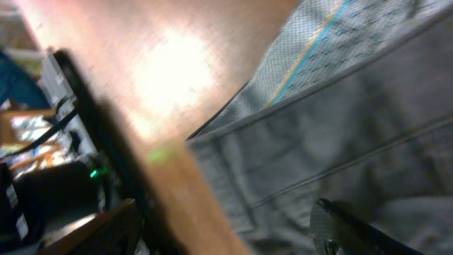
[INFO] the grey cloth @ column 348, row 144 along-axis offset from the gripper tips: 1.3 inches
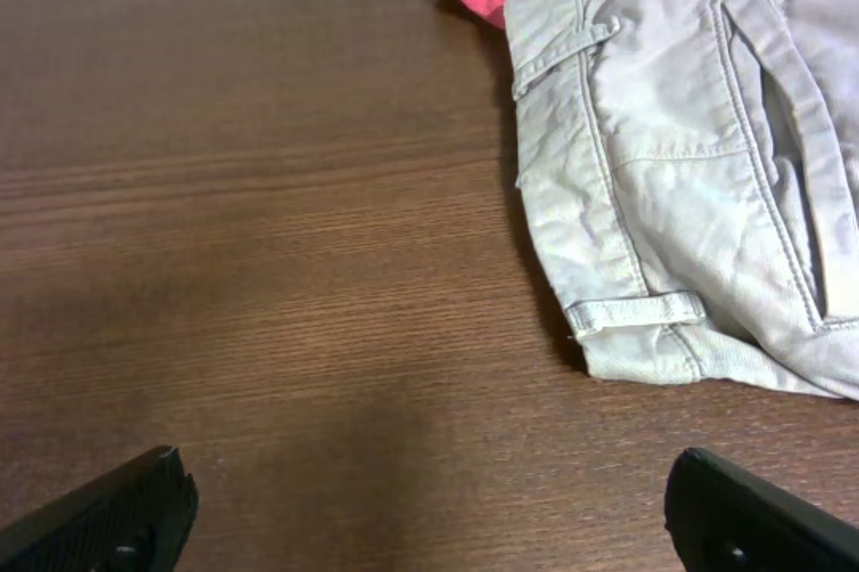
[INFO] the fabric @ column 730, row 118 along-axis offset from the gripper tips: 5.5 inches
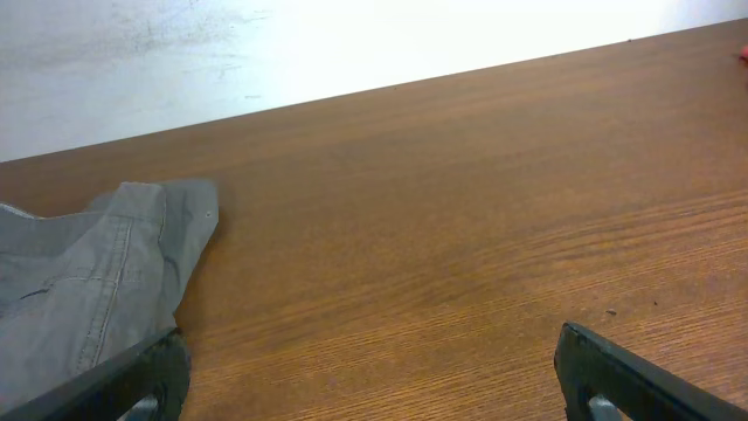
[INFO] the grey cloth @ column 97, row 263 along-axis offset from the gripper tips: 6.1 inches
